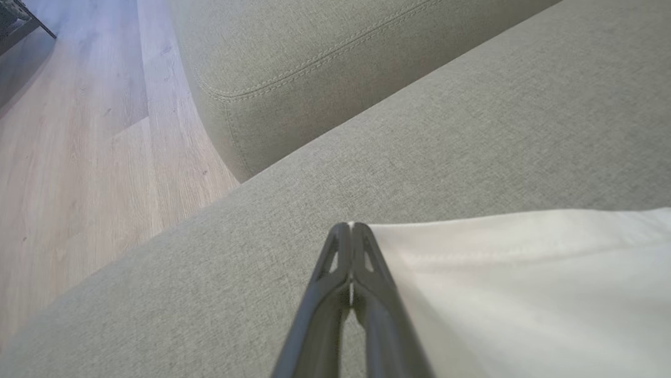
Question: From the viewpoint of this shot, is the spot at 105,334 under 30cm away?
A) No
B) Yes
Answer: B)

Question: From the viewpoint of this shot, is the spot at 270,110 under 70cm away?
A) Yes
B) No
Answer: A)

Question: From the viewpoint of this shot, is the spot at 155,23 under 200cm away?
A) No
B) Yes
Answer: B)

